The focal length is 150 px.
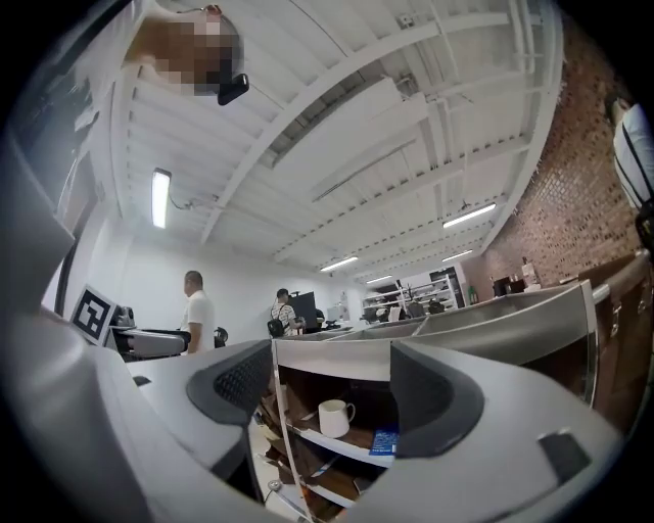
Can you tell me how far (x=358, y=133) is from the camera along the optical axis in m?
1.187

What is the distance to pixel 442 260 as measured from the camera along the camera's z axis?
13.748 ft

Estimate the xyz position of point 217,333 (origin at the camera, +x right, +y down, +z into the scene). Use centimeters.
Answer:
(-139.3, 89.6, 158.6)

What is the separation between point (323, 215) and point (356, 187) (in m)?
0.834

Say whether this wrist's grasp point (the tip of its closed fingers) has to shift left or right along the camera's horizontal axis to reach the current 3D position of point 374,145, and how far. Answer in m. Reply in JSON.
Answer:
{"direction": "right", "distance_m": 0.495}

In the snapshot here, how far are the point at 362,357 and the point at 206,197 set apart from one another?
2823 mm

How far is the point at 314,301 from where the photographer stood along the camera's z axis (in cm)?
311.5

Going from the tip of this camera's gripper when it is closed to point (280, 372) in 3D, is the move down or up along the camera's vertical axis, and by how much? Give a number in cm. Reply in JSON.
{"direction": "down", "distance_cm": 30.5}

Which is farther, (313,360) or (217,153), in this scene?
(217,153)

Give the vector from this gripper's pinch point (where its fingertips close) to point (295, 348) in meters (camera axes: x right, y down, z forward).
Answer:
(-0.083, 0.185, 0.279)

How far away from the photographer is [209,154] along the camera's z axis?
1355 millimetres

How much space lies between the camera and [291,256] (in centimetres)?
434.8

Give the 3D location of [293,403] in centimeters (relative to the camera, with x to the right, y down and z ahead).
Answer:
(-11.9, 48.8, 41.2)

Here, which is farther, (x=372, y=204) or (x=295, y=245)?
(x=295, y=245)

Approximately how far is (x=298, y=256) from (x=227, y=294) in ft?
7.045

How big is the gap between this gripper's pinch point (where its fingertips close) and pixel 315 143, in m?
1.661

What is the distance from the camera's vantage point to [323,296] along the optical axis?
5.113 meters

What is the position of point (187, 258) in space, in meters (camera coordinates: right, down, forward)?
(-2.857, -0.061, 2.490)

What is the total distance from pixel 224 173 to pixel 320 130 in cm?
139.9

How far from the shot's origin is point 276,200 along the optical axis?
7.594ft

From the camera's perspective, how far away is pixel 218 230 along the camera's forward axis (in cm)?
271.6

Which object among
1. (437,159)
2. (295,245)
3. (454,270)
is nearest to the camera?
(437,159)

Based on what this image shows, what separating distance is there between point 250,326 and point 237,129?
3533mm

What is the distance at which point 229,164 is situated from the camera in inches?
61.48

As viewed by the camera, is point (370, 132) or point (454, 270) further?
point (454, 270)

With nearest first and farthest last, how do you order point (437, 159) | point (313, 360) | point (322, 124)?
point (313, 360), point (322, 124), point (437, 159)

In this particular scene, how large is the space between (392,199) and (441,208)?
5.258 feet
